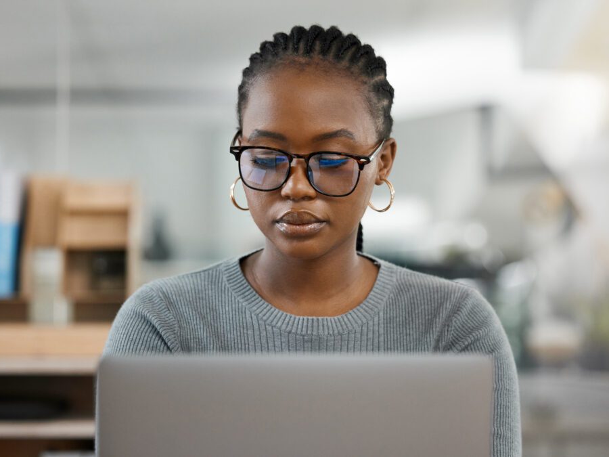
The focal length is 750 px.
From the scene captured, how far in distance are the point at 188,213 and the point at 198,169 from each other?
20 cm

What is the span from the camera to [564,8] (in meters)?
3.20

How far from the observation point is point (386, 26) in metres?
3.34

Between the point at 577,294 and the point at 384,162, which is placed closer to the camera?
the point at 384,162

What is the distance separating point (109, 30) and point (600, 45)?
6.90 ft

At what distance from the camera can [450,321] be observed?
3.46 feet

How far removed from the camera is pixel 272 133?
985mm

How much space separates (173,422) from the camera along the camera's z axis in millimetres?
604

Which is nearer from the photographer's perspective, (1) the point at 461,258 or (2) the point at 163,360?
(2) the point at 163,360

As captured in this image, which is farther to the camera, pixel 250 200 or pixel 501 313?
pixel 501 313

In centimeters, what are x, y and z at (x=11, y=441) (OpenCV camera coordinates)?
(-97, 70, 248)

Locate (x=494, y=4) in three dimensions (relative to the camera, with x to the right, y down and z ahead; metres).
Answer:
(0.84, -0.99, 3.32)

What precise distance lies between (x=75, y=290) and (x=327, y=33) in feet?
6.07

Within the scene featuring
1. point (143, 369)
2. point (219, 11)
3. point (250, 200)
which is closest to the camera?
point (143, 369)

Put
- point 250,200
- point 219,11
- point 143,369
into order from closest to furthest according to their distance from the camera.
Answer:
point 143,369 < point 250,200 < point 219,11

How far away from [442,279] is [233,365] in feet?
1.88

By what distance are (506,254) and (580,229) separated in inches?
15.2

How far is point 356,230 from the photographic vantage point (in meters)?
1.12

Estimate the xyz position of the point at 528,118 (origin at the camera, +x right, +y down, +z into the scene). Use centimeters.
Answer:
(105, -52, 351)

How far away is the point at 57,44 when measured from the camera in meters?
3.22

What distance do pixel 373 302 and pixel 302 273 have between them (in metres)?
0.11

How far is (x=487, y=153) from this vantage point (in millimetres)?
3474

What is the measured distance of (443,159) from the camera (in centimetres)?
340
